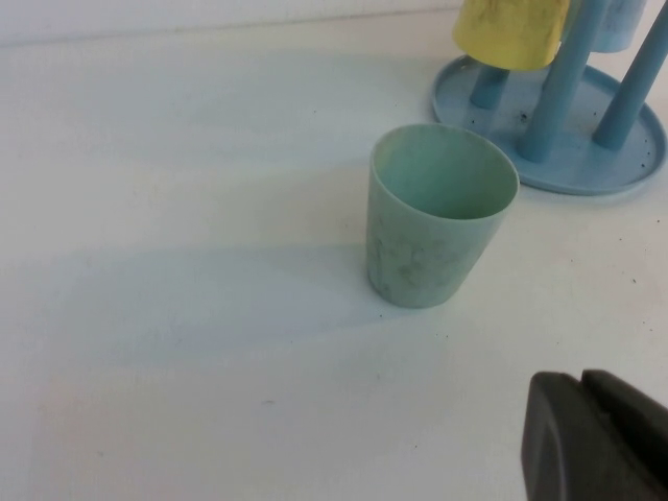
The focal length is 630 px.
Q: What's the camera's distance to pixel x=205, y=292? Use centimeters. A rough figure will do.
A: 35 centimeters.
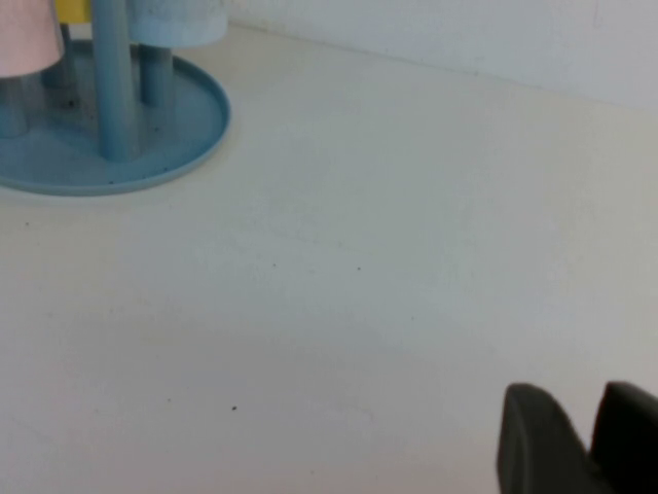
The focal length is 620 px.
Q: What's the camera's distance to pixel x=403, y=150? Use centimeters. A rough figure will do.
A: 42 centimeters.
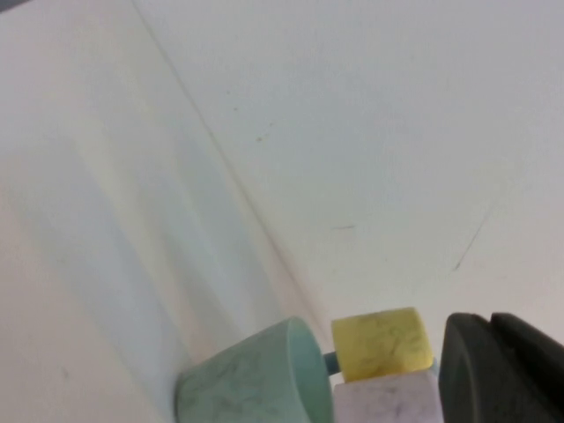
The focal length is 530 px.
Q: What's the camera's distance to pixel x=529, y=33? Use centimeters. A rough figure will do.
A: 49 centimeters.
